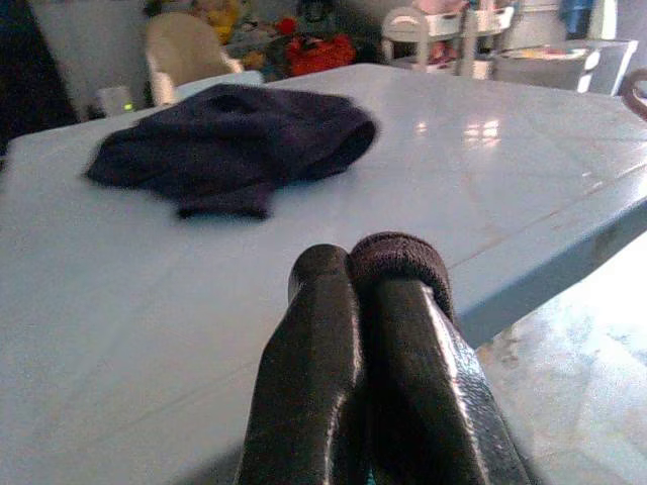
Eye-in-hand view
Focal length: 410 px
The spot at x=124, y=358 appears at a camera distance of 20.5 centimetres.
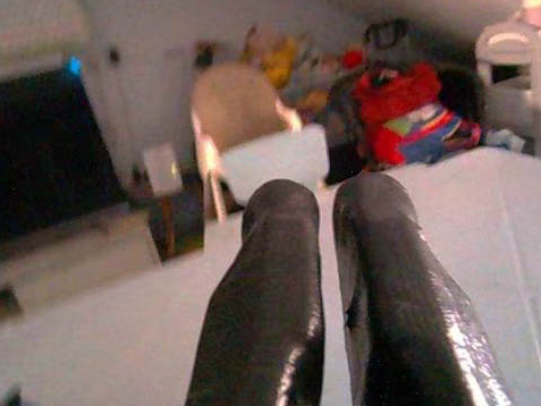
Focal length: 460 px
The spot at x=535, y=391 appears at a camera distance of 27.7 centimetres.
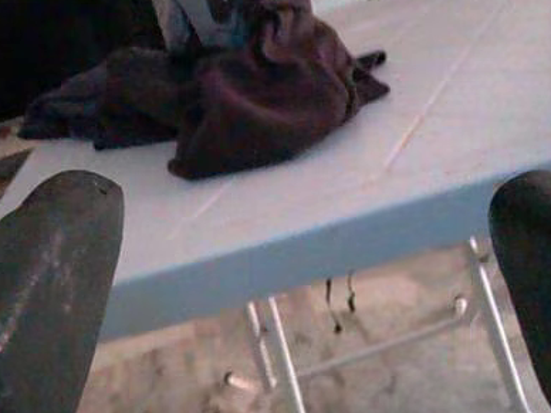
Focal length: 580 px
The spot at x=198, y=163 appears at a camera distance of 43.9 centimetres.
